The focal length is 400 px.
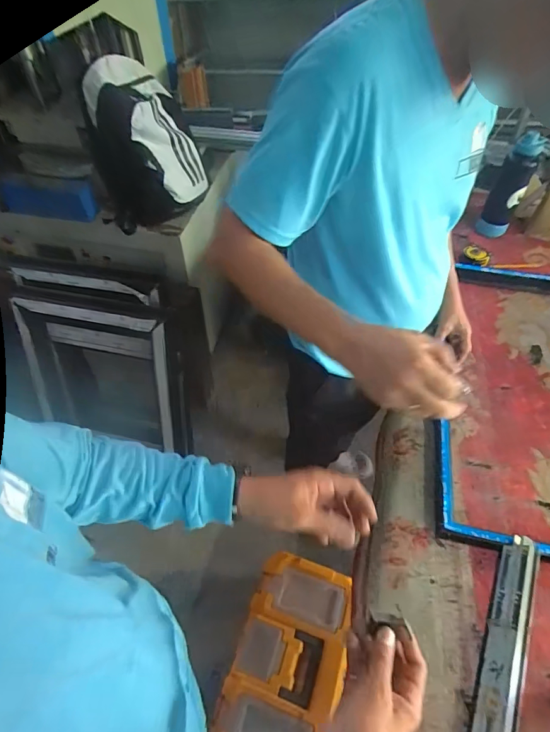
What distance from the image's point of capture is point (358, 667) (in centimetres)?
46.6

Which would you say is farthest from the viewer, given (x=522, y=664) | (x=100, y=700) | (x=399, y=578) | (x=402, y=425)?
(x=402, y=425)

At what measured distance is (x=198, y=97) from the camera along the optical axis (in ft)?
5.099

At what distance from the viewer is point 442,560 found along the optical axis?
2.261 ft

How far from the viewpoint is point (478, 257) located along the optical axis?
1.173 metres

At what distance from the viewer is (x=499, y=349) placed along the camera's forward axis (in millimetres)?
1005

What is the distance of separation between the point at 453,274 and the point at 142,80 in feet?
3.262

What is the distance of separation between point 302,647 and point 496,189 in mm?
1450

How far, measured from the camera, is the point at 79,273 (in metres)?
1.416

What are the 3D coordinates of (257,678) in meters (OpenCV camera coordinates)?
(-0.046, 0.803, 1.024)

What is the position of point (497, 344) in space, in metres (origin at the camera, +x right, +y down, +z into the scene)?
(0.568, -0.055, 1.016)

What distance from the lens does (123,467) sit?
1.535ft

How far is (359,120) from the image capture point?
0.484m

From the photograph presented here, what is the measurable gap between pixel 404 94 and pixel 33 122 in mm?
1195

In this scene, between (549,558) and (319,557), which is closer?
(549,558)

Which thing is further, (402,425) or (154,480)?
(402,425)

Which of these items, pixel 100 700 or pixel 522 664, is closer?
pixel 100 700

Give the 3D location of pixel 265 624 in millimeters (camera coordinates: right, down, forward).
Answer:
(-27, 714, 1101)

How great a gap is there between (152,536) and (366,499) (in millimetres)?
1203

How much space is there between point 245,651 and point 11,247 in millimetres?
1434

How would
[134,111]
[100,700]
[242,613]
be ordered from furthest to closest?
[242,613]
[134,111]
[100,700]

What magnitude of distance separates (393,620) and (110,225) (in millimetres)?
1303

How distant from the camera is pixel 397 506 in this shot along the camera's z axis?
77.4 centimetres
